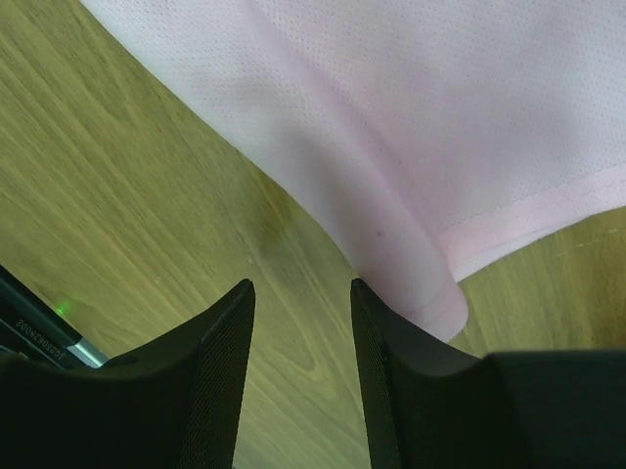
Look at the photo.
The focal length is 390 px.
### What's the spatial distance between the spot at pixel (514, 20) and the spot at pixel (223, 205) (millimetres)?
It comes to 110 mm.

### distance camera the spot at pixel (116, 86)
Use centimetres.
The depth is 12.5 cm.

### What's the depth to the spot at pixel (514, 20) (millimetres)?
It's 99 mm away.

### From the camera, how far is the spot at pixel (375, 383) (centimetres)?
Somewhere near 8.8 cm.

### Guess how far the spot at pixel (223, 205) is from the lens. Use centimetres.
Roughly 14.9 cm from the viewpoint.

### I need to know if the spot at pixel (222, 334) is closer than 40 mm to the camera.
no

